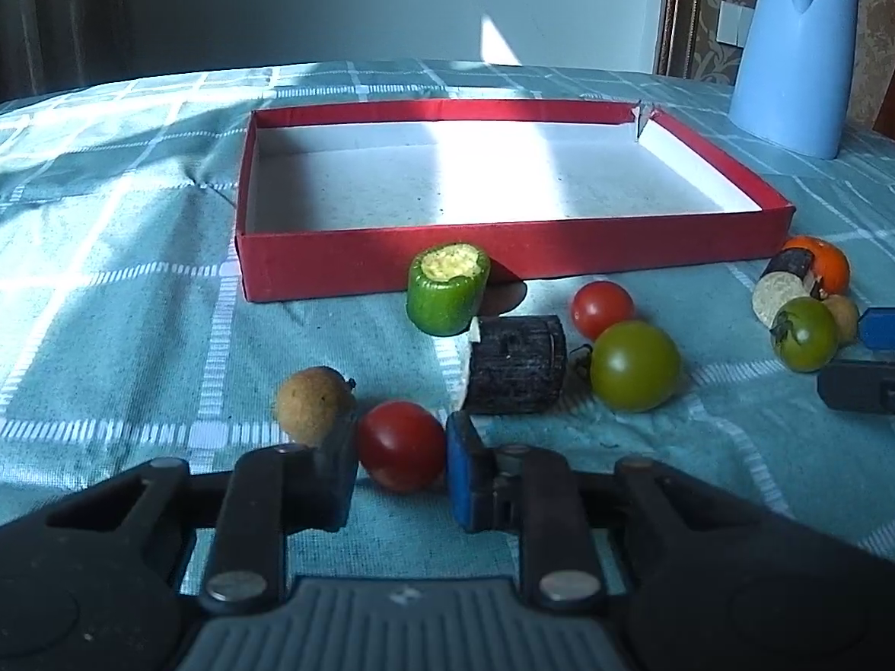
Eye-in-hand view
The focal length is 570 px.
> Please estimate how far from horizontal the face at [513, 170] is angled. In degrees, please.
2
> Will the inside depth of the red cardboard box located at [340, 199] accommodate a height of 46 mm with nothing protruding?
no
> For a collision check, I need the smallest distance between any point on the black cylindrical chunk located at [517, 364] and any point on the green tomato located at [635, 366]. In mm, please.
15
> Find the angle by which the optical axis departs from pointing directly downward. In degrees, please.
52
